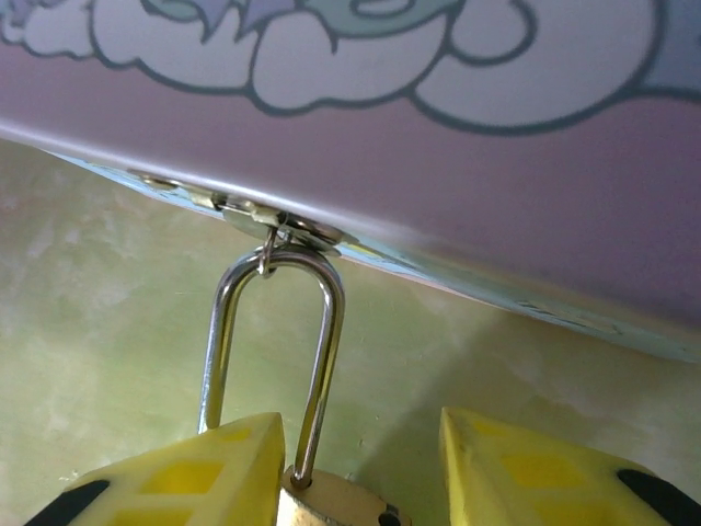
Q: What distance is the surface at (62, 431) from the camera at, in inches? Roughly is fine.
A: It's 5 inches away.
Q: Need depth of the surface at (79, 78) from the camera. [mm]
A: It's 50 millimeters away.
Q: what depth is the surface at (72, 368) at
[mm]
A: 137 millimeters from the camera.
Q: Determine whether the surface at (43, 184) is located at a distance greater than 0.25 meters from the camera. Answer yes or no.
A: No.
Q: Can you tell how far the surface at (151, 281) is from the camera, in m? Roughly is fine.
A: I'd estimate 0.13 meters.
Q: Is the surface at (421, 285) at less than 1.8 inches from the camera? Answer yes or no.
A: No.
